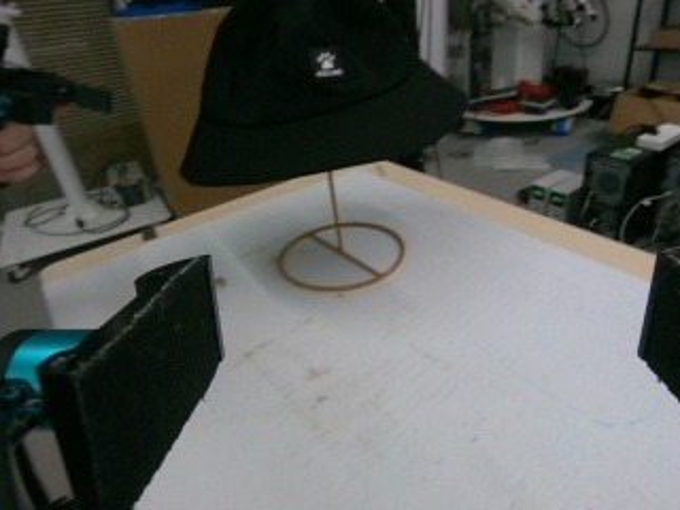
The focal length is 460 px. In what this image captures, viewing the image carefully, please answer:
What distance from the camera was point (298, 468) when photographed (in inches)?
13.20

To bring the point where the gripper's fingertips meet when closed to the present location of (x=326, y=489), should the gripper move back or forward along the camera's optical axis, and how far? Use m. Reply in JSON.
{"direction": "forward", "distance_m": 0.207}

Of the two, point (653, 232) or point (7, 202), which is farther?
point (7, 202)

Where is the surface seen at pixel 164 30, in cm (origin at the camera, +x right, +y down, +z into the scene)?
(-66.2, -85.3, 180.9)

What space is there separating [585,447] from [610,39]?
3633mm

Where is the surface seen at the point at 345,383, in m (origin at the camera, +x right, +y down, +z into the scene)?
(0.005, 0.111, 0.399)

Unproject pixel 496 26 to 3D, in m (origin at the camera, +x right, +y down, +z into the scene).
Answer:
(1.057, -1.546, 3.026)

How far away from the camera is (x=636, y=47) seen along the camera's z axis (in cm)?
282.5

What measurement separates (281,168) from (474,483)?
0.940 ft

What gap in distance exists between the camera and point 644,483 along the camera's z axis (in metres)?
0.28

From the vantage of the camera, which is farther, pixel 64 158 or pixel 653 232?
pixel 64 158

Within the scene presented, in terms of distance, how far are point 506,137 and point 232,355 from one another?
9.512 ft

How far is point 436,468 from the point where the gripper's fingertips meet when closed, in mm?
256

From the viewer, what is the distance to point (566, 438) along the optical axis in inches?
12.68

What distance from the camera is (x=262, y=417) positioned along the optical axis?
38.1 cm

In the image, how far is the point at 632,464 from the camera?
0.30 metres

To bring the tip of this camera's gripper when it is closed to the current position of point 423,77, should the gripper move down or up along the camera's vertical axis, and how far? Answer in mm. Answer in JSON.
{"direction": "up", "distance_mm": 181}

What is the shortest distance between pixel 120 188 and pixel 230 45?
2.16 meters

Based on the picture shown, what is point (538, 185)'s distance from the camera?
1.87 m

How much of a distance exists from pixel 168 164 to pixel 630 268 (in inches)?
75.87

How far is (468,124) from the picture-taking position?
3.05m

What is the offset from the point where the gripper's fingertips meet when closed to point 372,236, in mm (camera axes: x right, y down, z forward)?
(26, -30, 506)

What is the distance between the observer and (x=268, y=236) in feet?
2.15

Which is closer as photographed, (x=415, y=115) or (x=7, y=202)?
(x=415, y=115)

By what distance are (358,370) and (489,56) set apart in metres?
3.34

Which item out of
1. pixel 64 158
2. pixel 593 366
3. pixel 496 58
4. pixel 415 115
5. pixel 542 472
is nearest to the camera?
pixel 542 472

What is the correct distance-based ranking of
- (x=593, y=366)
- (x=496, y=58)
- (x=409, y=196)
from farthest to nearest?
(x=496, y=58) > (x=409, y=196) > (x=593, y=366)
